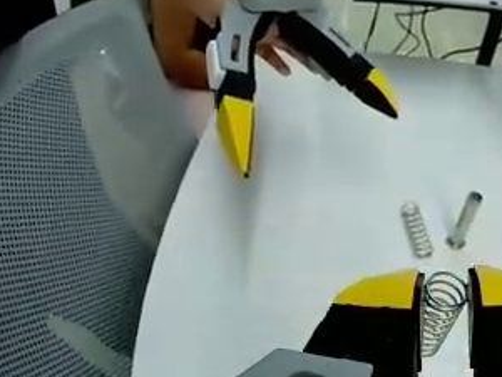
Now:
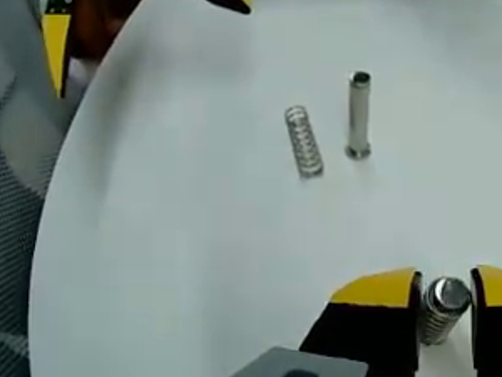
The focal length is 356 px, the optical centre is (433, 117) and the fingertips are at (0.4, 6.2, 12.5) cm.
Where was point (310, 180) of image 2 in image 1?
[422, 260]
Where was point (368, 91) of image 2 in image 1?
[478, 206]
